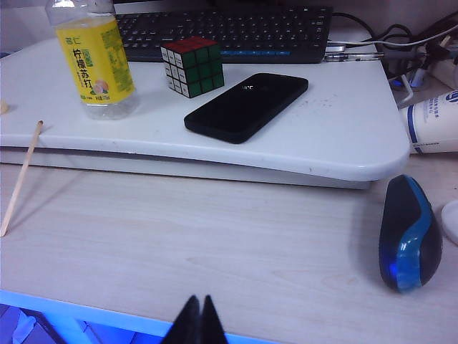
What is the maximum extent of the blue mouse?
Around 8.4 centimeters

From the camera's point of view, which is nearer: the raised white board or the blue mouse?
The blue mouse

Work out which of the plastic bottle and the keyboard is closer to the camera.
The plastic bottle

